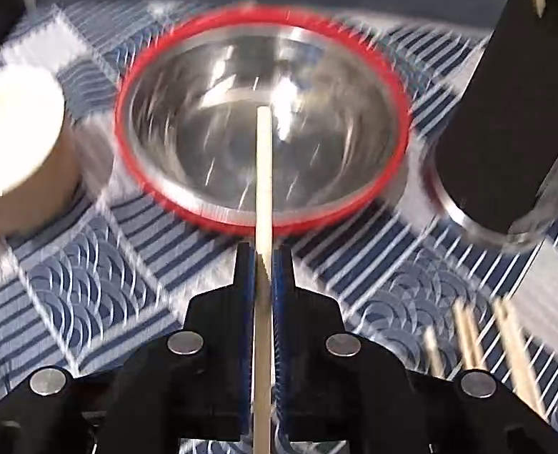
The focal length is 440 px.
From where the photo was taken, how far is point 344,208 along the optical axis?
0.221 meters

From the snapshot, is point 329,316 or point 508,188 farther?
point 508,188

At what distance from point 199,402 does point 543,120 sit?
0.667 ft

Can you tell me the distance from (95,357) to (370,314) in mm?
162

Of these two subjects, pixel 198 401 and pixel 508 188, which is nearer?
pixel 198 401

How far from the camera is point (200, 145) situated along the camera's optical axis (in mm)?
281

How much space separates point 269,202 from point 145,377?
71 millimetres

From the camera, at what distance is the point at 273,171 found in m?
0.284

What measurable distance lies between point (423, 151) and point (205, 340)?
0.907ft

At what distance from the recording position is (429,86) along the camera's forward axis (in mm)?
354

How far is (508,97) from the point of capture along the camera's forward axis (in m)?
0.203

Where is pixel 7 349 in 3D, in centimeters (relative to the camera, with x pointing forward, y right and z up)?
(22.3, -16.0, -8.1)

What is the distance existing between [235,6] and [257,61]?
0.430 feet

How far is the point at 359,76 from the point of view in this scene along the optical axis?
0.280 metres

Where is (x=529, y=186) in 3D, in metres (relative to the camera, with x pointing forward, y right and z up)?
(0.221, 0.142, 0.017)

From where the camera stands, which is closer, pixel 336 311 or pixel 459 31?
pixel 336 311

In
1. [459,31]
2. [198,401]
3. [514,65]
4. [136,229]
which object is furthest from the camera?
[459,31]

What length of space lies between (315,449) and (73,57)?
0.356 metres

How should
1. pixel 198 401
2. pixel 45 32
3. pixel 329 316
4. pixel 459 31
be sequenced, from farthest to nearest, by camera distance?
1. pixel 459 31
2. pixel 45 32
3. pixel 329 316
4. pixel 198 401

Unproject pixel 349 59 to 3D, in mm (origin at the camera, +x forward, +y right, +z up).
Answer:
(284, 50, 113)

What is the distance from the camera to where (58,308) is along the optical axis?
0.787 feet

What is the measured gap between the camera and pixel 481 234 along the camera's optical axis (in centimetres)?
27.8

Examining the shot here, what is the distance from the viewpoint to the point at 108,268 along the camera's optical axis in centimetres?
25.5
